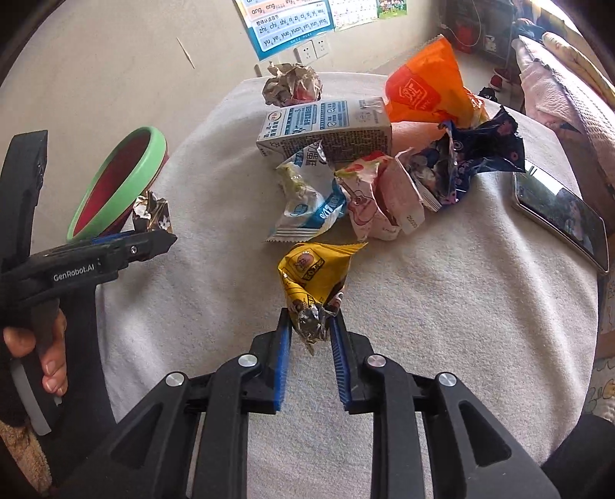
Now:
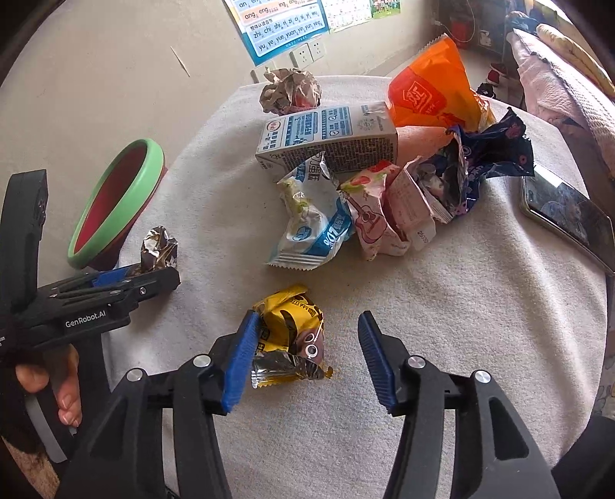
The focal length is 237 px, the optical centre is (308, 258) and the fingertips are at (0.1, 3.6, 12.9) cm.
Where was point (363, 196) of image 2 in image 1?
[355, 181]
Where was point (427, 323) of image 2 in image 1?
[415, 305]
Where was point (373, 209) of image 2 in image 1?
[365, 194]
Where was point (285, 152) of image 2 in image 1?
[284, 141]
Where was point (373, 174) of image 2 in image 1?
[367, 162]
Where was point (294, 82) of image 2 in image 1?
[296, 76]
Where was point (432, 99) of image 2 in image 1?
[427, 96]
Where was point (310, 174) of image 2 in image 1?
[308, 159]
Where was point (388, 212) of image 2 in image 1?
[379, 197]
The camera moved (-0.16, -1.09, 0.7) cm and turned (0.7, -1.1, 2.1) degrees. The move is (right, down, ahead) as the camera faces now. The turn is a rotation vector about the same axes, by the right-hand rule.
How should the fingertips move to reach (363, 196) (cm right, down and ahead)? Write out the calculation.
Match in image 1: (355, 181)
Lens distortion: small
Corrected for the turn = (355, 181) rotated by (-0.7, 1.1, -2.1) degrees = (357, 182)
Parallax in y = 182 - 196 = -14 px
Pixels from centre = 182 - 258 = -76 px
Depth = (focal length × move down - pixels from centre × move ahead) / parallax = (237 × (-1.09) - (-76) × 0.7) / (-14) = (-258.33 - (-53.2)) / (-14) = -205.13 / (-14) = 14.7 cm
Right of the camera ≈ 3.5 cm
Down from the camera ≈ -4.0 cm
Offset = (right, down, depth) - fingertips = (3.5, -4.0, 14.7) - (0.1, 3.6, 12.9) = (3.4, -7.6, 1.8) cm
Would the fingertips close on that exact spot? no
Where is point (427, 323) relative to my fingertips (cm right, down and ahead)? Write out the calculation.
Match in image 1: (415, 305)
Lens distortion: too large to triangulate
Depth ≈ 13.0 cm
Right of the camera ≈ 7.4 cm
Down from the camera ≈ 4.0 cm
Offset = (right, down, depth) - fingertips = (7.4, 4.0, 13.0) - (0.1, 3.6, 12.9) = (7.3, 0.4, 0.1) cm
Would the fingertips close on that exact spot? no
